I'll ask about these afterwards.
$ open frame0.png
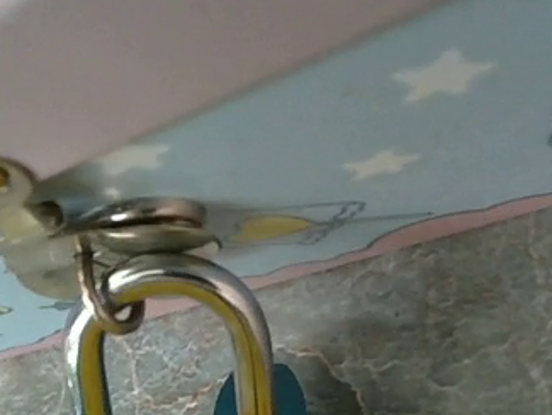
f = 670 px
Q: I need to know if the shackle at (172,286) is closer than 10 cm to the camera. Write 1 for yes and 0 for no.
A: 1
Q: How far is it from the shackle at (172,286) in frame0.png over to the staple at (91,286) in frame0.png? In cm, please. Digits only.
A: 0.8
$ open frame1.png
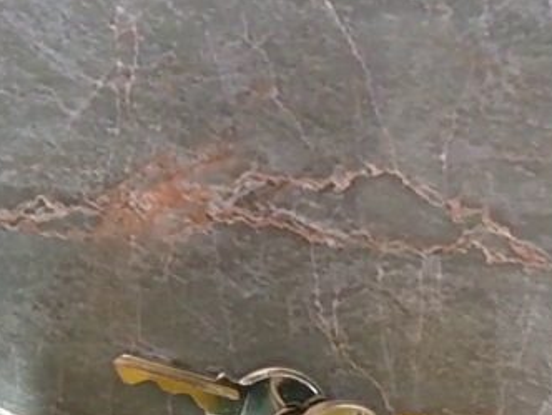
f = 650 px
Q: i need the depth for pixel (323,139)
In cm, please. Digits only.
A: 8.6
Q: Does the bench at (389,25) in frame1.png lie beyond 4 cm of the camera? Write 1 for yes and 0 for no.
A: 1
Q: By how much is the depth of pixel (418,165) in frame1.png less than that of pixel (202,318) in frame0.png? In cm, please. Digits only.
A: 2.5
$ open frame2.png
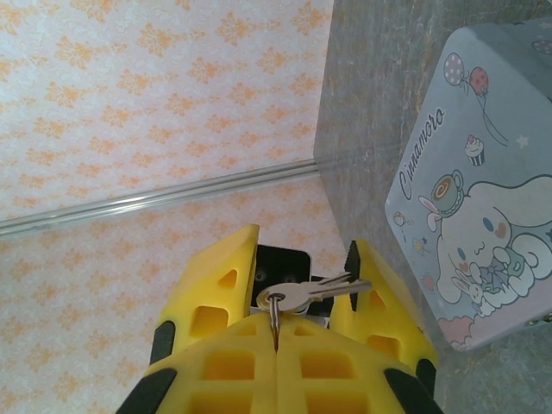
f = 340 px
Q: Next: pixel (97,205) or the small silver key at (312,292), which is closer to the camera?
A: small silver key at (312,292)
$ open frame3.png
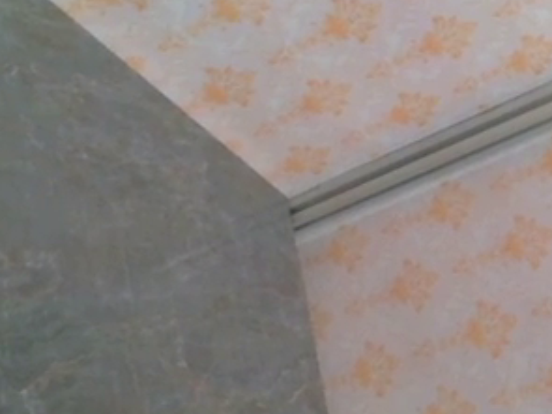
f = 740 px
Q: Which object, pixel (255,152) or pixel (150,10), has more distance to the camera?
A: pixel (255,152)
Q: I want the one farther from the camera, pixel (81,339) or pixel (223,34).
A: pixel (223,34)
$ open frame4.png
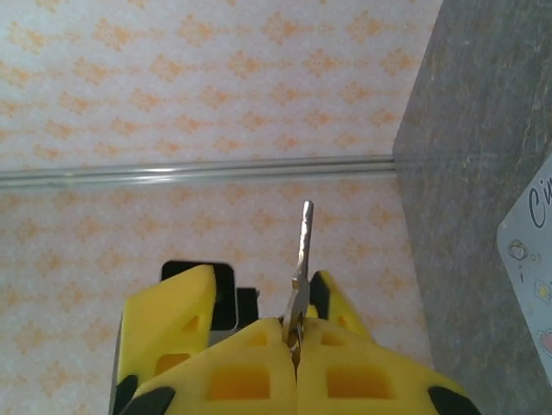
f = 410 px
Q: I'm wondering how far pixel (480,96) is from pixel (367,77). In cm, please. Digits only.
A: 26.7
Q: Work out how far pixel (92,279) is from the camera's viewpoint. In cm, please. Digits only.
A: 83.0
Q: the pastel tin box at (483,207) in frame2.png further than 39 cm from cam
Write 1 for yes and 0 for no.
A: 0
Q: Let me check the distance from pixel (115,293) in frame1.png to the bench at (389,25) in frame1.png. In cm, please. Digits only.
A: 5.1
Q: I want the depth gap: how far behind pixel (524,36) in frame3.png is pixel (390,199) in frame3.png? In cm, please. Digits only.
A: 12.2
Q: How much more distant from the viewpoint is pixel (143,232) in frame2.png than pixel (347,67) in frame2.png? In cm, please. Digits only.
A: 34.6
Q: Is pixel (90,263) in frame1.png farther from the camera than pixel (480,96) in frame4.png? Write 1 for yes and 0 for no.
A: 0
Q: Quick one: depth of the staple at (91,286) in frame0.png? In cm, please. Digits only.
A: 6.7
